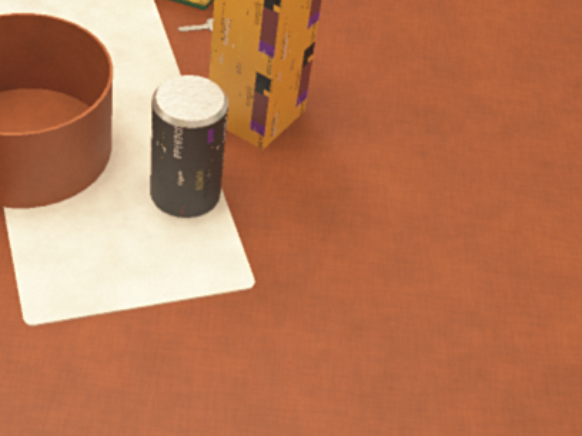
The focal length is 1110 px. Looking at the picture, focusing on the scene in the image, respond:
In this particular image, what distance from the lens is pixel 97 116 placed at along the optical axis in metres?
0.976

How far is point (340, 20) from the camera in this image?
4.075 ft

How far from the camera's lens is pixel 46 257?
3.167ft

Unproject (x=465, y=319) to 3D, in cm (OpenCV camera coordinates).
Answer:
(15.1, 8.8, 97.2)

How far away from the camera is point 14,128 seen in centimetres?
106.3

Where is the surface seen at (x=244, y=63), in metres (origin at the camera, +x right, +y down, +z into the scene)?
(-0.043, -0.144, 1.029)

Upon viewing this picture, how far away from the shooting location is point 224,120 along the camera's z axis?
94.7 centimetres

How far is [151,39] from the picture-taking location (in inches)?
46.57

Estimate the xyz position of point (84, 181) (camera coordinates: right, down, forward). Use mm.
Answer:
(-191, -34, 1016)

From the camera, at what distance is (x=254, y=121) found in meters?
1.070

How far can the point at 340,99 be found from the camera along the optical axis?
3.780ft

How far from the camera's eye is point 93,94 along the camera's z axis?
1078 millimetres
